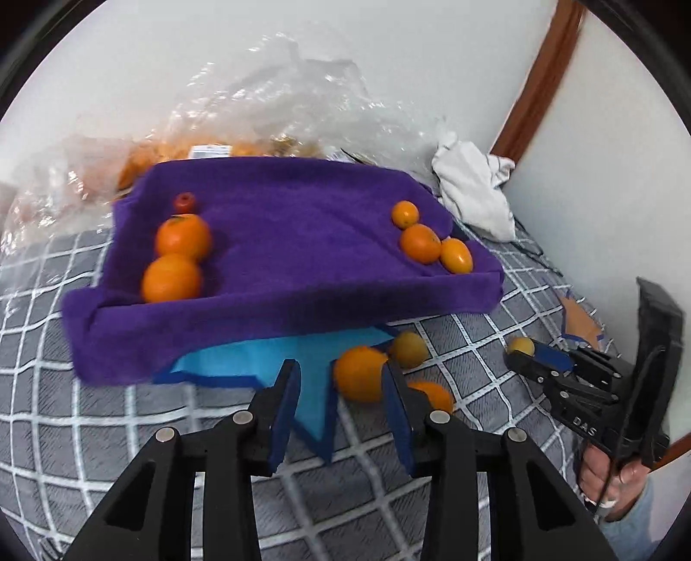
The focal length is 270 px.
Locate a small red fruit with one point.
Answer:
(185, 201)

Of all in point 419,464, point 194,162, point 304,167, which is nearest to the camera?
point 419,464

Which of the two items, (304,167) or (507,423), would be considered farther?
(304,167)

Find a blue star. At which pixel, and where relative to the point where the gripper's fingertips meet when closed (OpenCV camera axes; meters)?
(311, 376), offset (-0.019, 0.013, 0.028)

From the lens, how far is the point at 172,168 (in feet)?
0.718

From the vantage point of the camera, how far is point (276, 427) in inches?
2.99

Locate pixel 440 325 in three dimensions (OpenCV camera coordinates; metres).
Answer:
(0.084, 0.023, 0.214)

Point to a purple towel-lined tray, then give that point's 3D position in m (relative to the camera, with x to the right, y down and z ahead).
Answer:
(280, 310), at (-0.035, 0.007, 0.148)

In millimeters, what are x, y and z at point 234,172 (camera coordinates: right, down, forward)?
(-120, -140, 255)

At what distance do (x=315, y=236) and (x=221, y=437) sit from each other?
0.204 metres

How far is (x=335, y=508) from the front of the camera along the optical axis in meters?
0.106

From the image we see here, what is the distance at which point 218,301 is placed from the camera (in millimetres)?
132

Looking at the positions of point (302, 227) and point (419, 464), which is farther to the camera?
point (302, 227)

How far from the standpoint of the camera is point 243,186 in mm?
263

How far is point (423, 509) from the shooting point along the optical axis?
11.3 centimetres

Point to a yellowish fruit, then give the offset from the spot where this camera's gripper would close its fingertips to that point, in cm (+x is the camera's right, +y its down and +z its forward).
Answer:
(409,348), offset (4.5, -0.1, 4.0)

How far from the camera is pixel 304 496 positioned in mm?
107

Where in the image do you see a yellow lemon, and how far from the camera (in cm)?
(520, 345), 19.5 cm

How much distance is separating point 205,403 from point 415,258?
0.692ft

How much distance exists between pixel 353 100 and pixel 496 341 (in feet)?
1.282

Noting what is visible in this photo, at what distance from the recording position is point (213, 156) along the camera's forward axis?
26.6cm

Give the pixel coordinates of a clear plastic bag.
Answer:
[268, 116]
